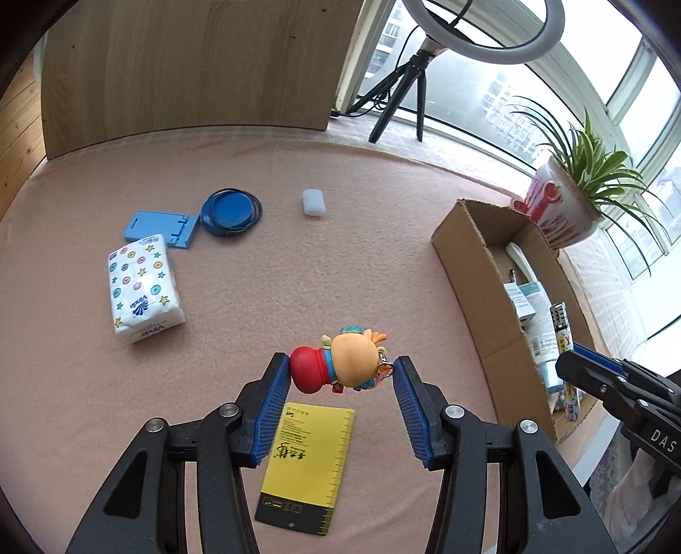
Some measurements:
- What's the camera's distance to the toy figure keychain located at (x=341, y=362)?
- Approx. 4.5 inches.
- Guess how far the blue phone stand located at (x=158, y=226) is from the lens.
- Approx. 7.7 inches.
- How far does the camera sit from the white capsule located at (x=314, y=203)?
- Approx. 9.9 inches.
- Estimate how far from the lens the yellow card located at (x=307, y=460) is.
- Approx. 5.8 inches.
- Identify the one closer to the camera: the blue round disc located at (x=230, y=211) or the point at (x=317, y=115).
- The blue round disc located at (x=230, y=211).
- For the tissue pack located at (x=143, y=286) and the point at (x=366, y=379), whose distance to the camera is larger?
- The tissue pack located at (x=143, y=286).
